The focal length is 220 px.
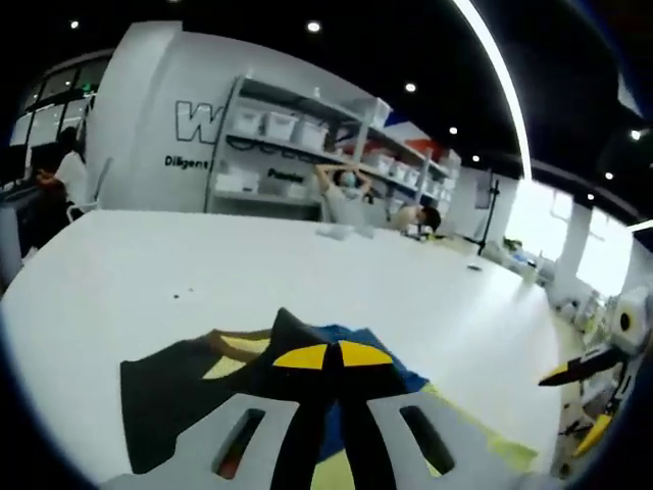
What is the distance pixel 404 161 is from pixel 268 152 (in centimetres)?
251.6

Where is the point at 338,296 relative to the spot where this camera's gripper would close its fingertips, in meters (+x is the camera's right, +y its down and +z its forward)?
(0.017, 0.057, 0.315)

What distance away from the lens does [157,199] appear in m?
1.75

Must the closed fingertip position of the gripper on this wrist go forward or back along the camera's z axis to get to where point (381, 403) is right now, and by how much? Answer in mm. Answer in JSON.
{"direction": "back", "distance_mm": 73}

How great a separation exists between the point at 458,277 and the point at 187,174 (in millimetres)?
2538

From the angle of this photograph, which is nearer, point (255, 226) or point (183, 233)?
point (183, 233)

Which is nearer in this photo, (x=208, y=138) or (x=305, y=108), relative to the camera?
(x=208, y=138)

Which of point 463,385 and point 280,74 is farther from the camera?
point 280,74

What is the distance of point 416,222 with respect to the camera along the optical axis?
6.680ft

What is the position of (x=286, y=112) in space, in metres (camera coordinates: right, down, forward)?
(-0.552, -1.619, 2.279)

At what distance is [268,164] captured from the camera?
8.003 ft

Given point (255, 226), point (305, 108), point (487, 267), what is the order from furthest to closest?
point (305, 108) > point (487, 267) > point (255, 226)

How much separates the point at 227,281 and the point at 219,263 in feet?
0.25

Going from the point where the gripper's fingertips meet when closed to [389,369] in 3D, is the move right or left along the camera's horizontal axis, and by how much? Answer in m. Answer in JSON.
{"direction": "right", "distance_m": 0.025}

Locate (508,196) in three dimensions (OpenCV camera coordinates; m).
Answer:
(4.472, -1.206, 4.000)

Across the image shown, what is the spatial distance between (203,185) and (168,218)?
1.77m

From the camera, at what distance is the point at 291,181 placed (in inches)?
106.09

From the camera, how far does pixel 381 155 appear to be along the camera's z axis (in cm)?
265.0

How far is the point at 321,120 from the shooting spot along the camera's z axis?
102.35 inches

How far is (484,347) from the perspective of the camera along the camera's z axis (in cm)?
33.0

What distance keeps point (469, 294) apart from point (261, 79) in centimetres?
216.3

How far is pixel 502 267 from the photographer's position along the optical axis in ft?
4.16

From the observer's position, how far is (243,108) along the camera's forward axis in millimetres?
1558

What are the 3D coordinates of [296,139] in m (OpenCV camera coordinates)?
(-0.345, -1.047, 1.966)

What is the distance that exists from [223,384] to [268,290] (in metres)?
0.23

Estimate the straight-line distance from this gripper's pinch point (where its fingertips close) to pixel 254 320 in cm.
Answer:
22.2

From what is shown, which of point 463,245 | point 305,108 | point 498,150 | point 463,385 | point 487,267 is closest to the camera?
point 463,385
